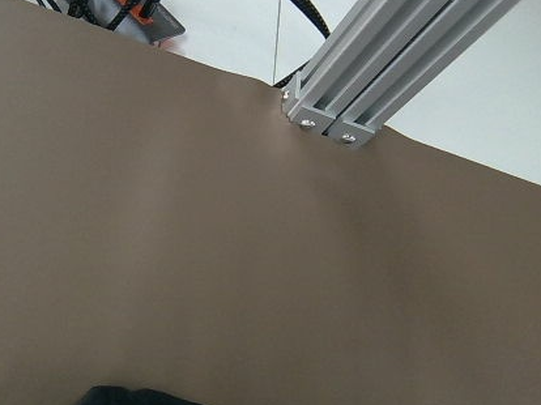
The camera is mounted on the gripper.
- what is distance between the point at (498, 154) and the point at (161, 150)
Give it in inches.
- approximately 17.2 in
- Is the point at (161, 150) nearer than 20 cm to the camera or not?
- no
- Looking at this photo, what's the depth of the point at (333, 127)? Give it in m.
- approximately 0.443 m
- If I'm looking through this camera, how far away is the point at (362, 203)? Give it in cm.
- approximately 44.2 cm
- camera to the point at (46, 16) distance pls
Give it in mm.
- approximately 387 mm
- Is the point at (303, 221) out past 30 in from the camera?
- no
